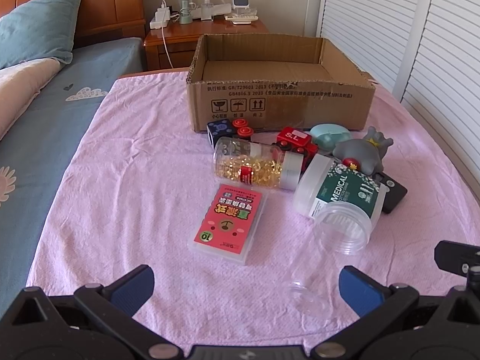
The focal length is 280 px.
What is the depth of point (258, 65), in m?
0.515
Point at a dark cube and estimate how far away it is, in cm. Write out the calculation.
Location: (219, 129)
Opposite edges: (208, 136), (232, 124)
Apparent size = sqrt((232 - 208)^2 + (136 - 124)^2) = 27 px
Actual size: about 3.3 cm
Depth = focal length * actual size / apparent size = 280 * 3.3 / 27 = 34.2 cm
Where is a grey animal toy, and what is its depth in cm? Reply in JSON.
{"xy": [367, 151], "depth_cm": 28.4}
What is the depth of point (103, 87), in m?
0.671
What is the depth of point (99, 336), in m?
0.061
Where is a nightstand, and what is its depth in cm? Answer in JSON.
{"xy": [181, 38], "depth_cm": 88.3}
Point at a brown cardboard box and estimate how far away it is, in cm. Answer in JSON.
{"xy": [287, 91], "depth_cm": 33.7}
